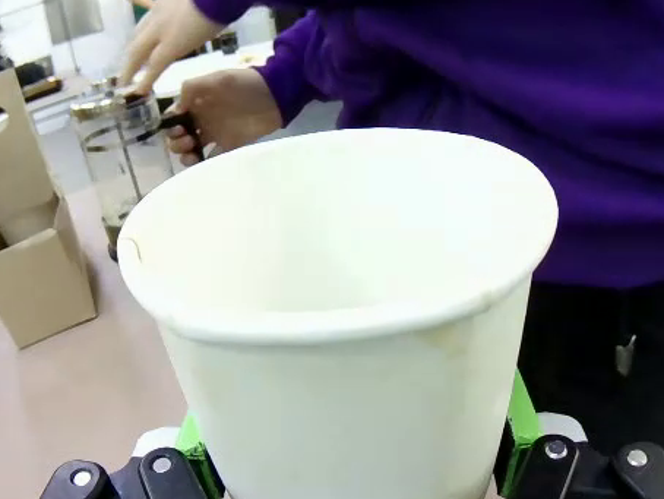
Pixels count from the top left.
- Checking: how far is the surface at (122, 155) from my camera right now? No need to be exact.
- approx. 18 in
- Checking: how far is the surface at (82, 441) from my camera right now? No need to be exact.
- approx. 12 in
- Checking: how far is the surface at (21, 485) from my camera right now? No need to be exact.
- approx. 11 in
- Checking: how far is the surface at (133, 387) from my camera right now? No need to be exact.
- approx. 14 in
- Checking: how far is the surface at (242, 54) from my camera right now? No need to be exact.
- approx. 67 in
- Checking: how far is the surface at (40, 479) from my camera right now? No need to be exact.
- approx. 11 in
